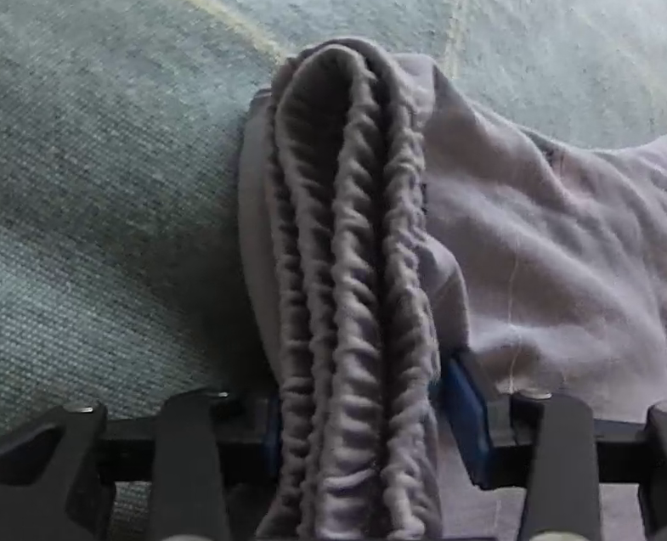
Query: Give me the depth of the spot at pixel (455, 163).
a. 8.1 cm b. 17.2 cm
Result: b
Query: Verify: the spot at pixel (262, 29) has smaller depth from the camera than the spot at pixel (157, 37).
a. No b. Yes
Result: a
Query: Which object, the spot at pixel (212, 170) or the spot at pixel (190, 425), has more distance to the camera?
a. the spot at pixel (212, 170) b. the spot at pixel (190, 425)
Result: a
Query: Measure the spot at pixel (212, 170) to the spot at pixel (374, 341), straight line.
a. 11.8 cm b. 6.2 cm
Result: b
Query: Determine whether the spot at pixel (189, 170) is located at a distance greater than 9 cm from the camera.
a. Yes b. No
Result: a
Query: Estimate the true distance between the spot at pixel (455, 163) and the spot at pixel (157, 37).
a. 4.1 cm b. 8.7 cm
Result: b
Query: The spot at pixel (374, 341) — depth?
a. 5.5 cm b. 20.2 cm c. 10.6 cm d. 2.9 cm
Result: c
